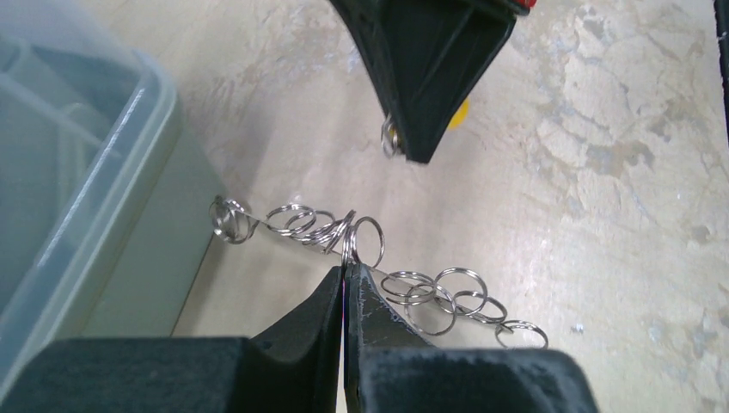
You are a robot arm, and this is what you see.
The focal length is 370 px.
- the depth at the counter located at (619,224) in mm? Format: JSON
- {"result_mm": 245}
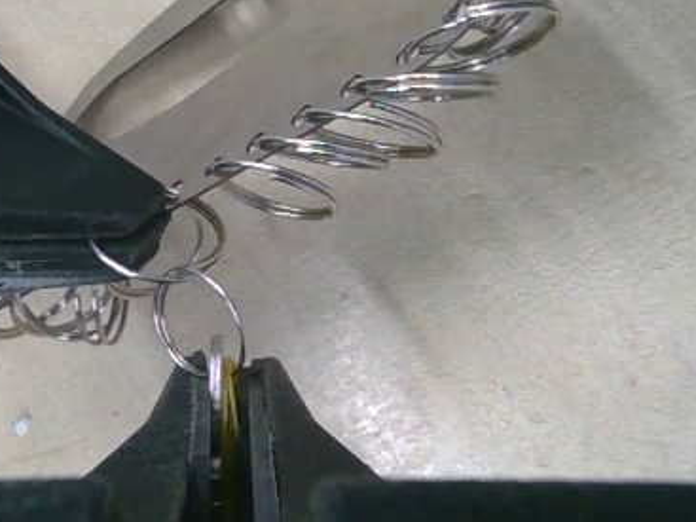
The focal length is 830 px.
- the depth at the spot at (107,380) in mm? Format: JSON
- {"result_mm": 225}
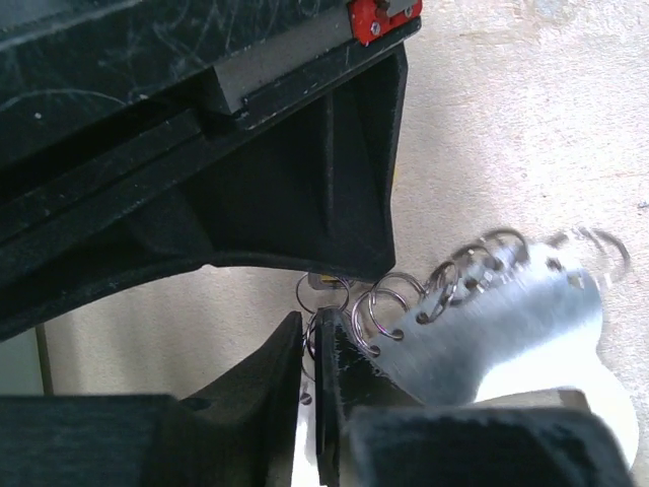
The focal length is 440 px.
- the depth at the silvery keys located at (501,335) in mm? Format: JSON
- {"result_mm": 145}
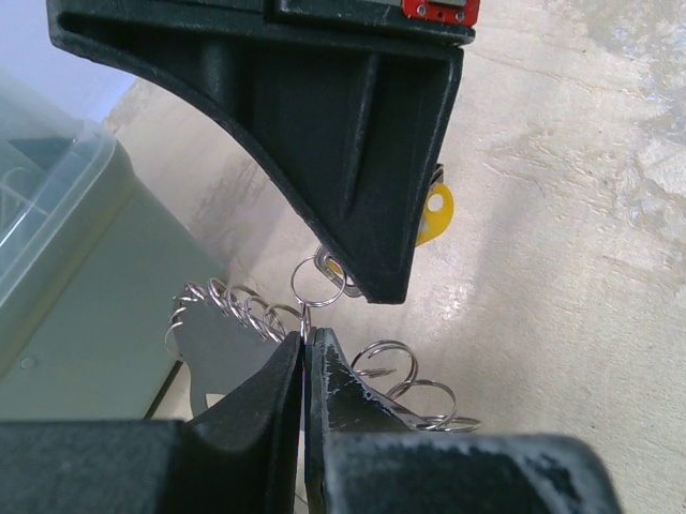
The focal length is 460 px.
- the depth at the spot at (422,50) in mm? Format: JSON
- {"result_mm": 118}
